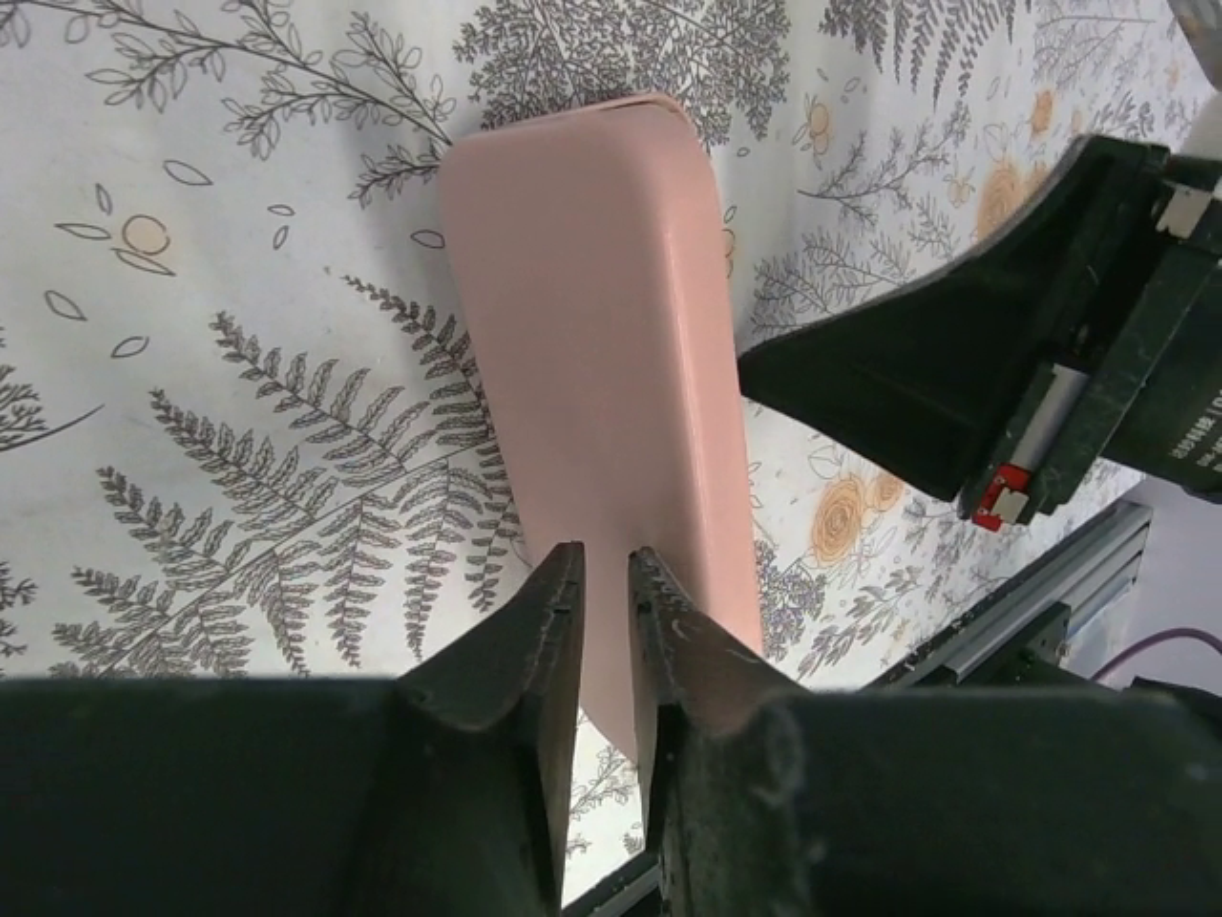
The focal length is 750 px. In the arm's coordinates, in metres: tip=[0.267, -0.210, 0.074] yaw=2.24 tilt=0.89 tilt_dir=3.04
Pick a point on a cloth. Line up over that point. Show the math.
Cloth: at (252, 472)
Going straight down, the gripper lands at: (446, 486)
Error right in the picture ~ -0.047 m
Error up in the picture ~ 0.012 m
Picture right, in the arm's axes = (cos(yaw), sin(yaw)) = (cos(2.24), sin(2.24)) = (-0.620, 0.784)
Picture up, in the arm's axes = (-sin(yaw), cos(yaw)) = (-0.784, -0.620)
Move = error right * picture right + error up * picture up = -0.047 * (-0.620, 0.784) + 0.012 * (-0.784, -0.620) = (0.020, -0.044) m
Goal = tip + move = (0.267, -0.210) + (0.020, -0.044) = (0.287, -0.254) m
Length of the move = sqrt(0.020**2 + (-0.044)**2) = 0.048 m
Lined up already (within 0.02 m)? 0.048 >= 0.02, so no
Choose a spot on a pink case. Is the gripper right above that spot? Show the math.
Pink case: at (579, 214)
Going straight down, the gripper lands at: (446, 486)
Error right in the picture ~ -0.009 m (measured parallel to the ground, though from here the point appears right of the landing spot)
Error up in the picture ~ 0.066 m
Picture right, in the arm's axes = (cos(yaw), sin(yaw)) = (cos(2.24), sin(2.24)) = (-0.620, 0.784)
Picture up, in the arm's axes = (-sin(yaw), cos(yaw)) = (-0.784, -0.620)
Move = error right * picture right + error up * picture up = -0.009 * (-0.620, 0.784) + 0.066 * (-0.784, -0.620) = (-0.046, -0.048) m
Goal = tip + move = (0.267, -0.210) + (-0.046, -0.048) = (0.221, -0.258) m
Length of the move = sqrt((-0.046)**2 + (-0.048)**2) = 0.066 m
Lined up (within 0.02 m)? 0.066 >= 0.02, so no
